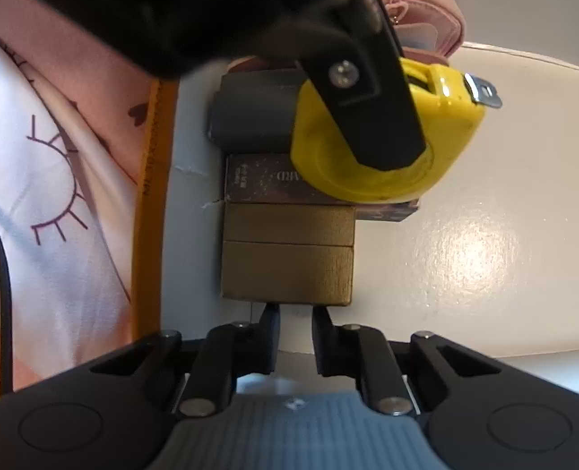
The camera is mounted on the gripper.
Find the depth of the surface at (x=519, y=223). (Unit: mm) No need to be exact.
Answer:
Around 192 millimetres.
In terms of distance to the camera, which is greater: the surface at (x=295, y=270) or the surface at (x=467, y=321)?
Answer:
That's the surface at (x=467, y=321).
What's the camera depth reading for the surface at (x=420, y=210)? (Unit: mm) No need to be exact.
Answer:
It's 206 millimetres away.
